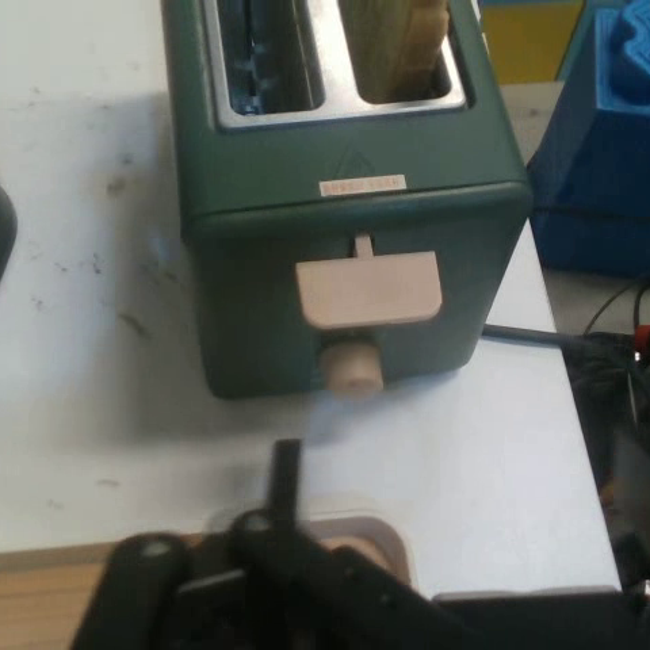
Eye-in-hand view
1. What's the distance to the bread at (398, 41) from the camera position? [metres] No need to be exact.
0.32
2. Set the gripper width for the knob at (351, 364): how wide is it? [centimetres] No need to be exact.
3
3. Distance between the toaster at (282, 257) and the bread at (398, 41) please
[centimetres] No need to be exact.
10
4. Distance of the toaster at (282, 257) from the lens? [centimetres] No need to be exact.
30
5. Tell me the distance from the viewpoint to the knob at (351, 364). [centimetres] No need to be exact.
35
